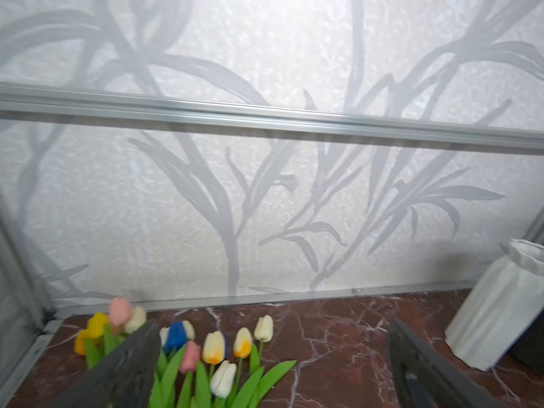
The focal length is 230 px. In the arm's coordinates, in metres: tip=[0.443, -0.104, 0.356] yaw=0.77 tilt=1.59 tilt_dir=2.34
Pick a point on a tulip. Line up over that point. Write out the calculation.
Tulip: pixel (222, 378)
Where the gripper would land: below the image
Error right in the image ≈ -0.042 m
Error up in the image ≈ 0.142 m
Image right, in the arm's axes = (cos(yaw), sin(yaw)) = (cos(0.77), sin(0.77)) = (0.718, 0.696)
Image up, in the arm's axes = (-sin(yaw), cos(yaw)) = (-0.696, 0.718)
Move = error right × image right + error up × image up = -0.042 × (0.718, 0.696) + 0.142 × (-0.696, 0.718) = (-0.129, 0.073) m
Target = tip + move = (0.443, -0.104) + (-0.129, 0.073) = (0.314, -0.031) m
Length of the move = √((-0.129)² + 0.073²) = 0.148 m
Lined up before moving (within 0.02 m)? 0.148 ≥ 0.02, so no
